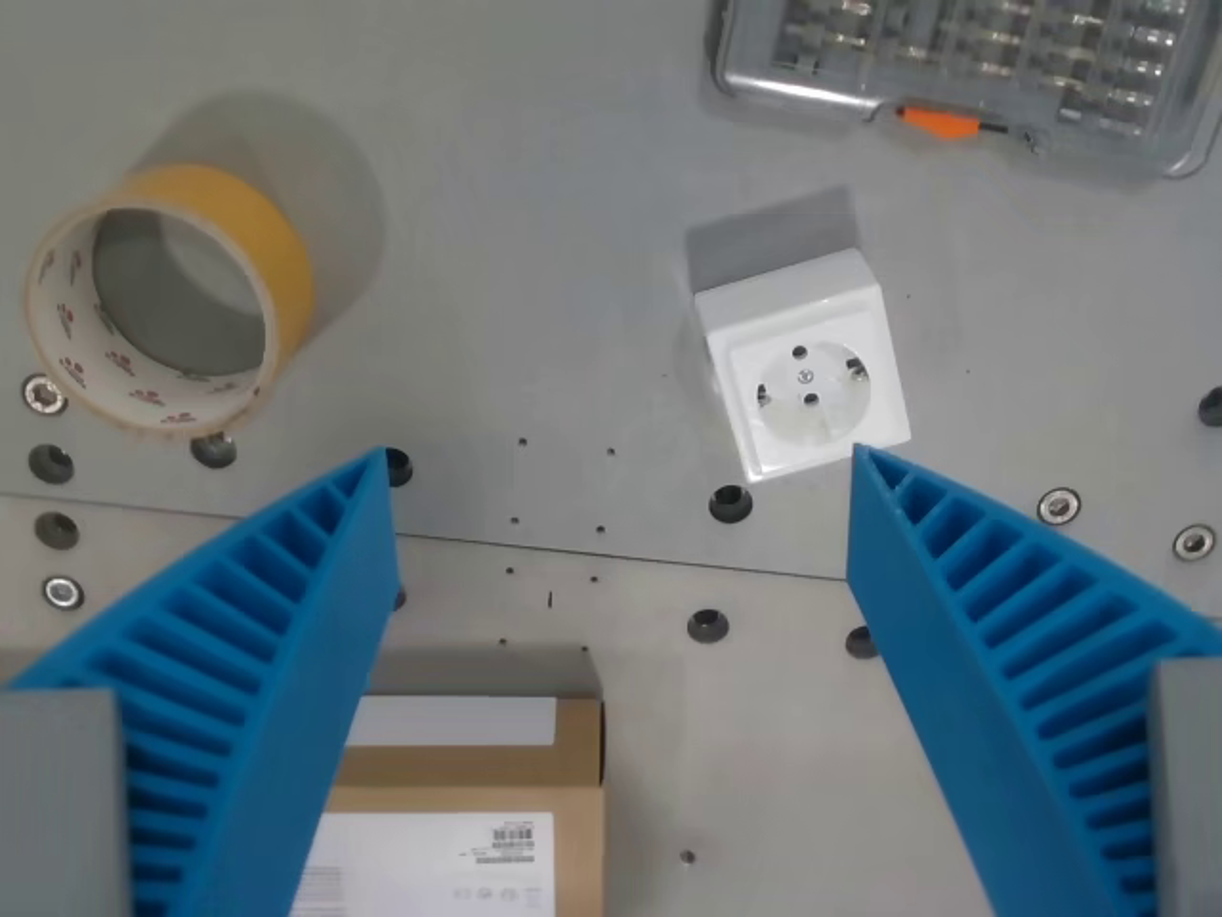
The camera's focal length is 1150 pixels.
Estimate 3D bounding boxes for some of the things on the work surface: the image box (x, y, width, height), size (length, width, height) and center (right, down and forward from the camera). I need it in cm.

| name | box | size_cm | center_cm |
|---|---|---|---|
| yellow tape roll | [25, 166, 288, 271] | [8.9, 8.3, 4.9] | [-15.2, -5.7, 41.4] |
| white power socket | [695, 250, 216, 231] | [6.2, 6.1, 5.1] | [6.9, -3.6, 42.4] |

